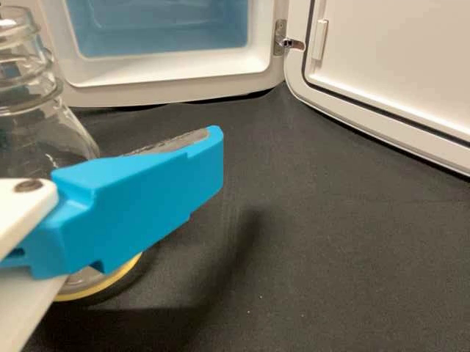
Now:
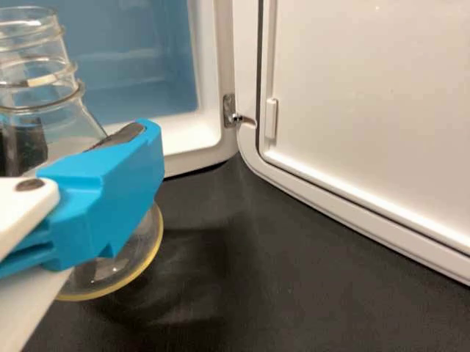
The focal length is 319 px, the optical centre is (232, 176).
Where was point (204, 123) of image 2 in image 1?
[253, 55]
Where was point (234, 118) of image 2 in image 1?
[284, 42]
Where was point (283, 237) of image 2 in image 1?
[321, 145]
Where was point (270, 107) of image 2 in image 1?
[320, 27]
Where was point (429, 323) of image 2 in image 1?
[449, 207]
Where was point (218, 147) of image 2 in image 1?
[264, 75]
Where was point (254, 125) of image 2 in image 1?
[302, 49]
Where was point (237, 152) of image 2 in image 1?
[283, 80]
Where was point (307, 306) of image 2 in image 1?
[340, 189]
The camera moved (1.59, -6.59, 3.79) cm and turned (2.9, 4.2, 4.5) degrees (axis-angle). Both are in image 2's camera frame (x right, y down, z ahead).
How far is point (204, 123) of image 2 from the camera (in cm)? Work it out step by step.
Match in image 1: (253, 55)
Lens distortion: small
Corrected for the turn = (253, 55) rotated by (-2.9, -4.2, -4.5) degrees = (221, 73)
Disparity in y = 73 − 123 = -50 px
Pixels from centre = 73 − 176 = -103 px
Depth = (focal length × move down − pixels from centre × move ahead) ÷ disparity = (319 × (-6.59) − (-103) × 3.79) ÷ (-50) = (-2102.21 − (-390.37)) ÷ (-50) = -1711.84 ÷ (-50) = 34.2 cm
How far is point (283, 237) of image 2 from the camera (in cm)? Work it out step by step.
Match in image 1: (321, 145)
Lens distortion: small
Corrected for the turn = (321, 145) rotated by (-2.9, -4.2, -4.5) degrees = (294, 156)
Disparity in y = 156 − 237 = -81 px
Pixels from centre = 156 − 176 = -20 px
Depth = (focal length × move down − pixels from centre × move ahead) ÷ disparity = (319 × (-6.59) − (-20) × 3.79) ÷ (-81) = (-2102.21 − (-75.8)) ÷ (-81) = -2026.41 ÷ (-81) = 25.0 cm
